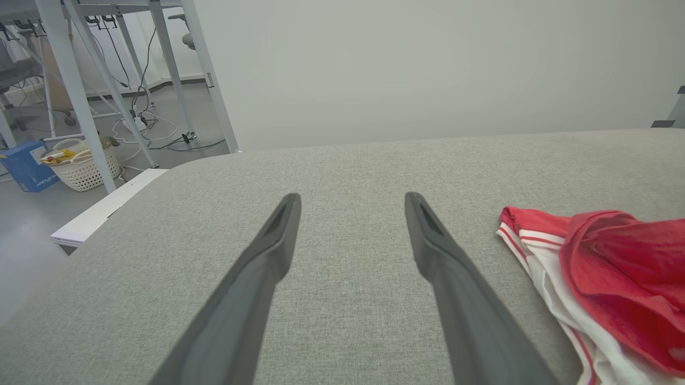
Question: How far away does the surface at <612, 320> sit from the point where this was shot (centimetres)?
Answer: Roughly 15.1 cm from the viewpoint.

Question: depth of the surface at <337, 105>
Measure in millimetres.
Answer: Estimated at 664 mm.

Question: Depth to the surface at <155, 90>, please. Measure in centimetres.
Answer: 262.7 cm, roughly.

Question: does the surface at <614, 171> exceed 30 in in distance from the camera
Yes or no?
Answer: No

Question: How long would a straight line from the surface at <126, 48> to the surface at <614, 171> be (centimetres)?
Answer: 291.9 cm

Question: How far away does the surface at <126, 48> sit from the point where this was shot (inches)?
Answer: Maybe 79.8 in.

